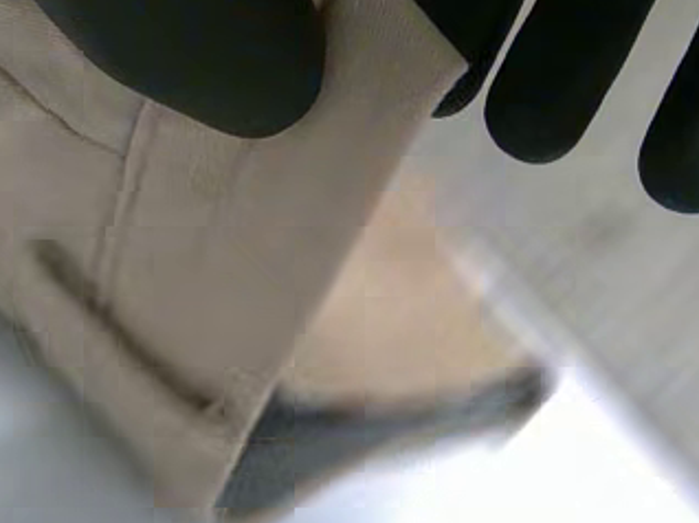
In this photo, does the surface at (x=680, y=502) lie less than 300 mm from the point the shot was taken from? Answer: no
In this photo, does the surface at (x=566, y=38) lie less than 300 mm from the point the shot was taken from? Answer: yes
In this photo, does the surface at (x=614, y=488) lie less than 300 mm from the point the shot was taken from? Answer: no
In this photo, does the surface at (x=623, y=515) lie less than 630 mm from the point the shot was taken from? Answer: yes
In this photo, does the surface at (x=533, y=220) lie less than 1000 mm from the point the shot was taken from? Answer: yes
In this photo, does the surface at (x=511, y=506) lie less than 300 mm from the point the shot was taken from? Answer: no
